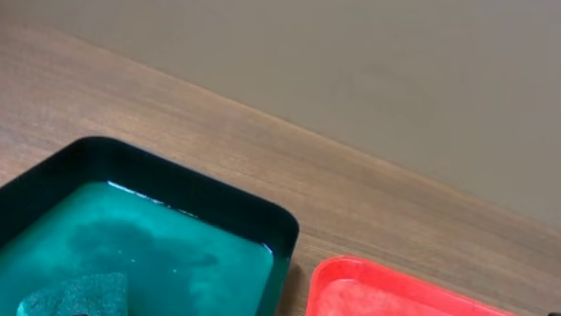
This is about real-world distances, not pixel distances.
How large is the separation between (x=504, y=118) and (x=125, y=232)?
48.8 centimetres

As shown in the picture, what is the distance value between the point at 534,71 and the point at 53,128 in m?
0.549

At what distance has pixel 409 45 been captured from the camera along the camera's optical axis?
551 millimetres

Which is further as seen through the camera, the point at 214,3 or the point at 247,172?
the point at 214,3

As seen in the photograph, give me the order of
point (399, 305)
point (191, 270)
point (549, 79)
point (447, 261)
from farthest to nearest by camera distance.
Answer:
point (549, 79) → point (447, 261) → point (399, 305) → point (191, 270)

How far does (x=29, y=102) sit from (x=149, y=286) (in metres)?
0.262

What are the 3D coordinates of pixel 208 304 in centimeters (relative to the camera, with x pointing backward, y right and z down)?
(-30.3, -4.9, 10.1)

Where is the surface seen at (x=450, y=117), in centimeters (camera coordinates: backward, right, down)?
(-58.1, 23.1, -5.5)

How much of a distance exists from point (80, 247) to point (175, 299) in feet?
0.249

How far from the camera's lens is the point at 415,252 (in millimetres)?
445

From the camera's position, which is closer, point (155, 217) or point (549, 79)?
point (155, 217)

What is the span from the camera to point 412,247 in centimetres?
45.2

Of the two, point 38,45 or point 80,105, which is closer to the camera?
point 80,105

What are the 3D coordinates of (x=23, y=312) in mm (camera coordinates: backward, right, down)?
(-234, -132, 80)

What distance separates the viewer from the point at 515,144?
0.581m

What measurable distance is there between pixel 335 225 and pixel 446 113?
0.833 ft

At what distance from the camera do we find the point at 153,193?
377 millimetres

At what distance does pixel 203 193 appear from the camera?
36.8 centimetres

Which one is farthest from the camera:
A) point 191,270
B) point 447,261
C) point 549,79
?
point 549,79

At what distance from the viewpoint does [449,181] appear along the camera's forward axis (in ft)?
2.041

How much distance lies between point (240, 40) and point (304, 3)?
0.315 feet

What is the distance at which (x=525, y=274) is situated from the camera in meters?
0.479

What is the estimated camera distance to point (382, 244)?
17.28 inches
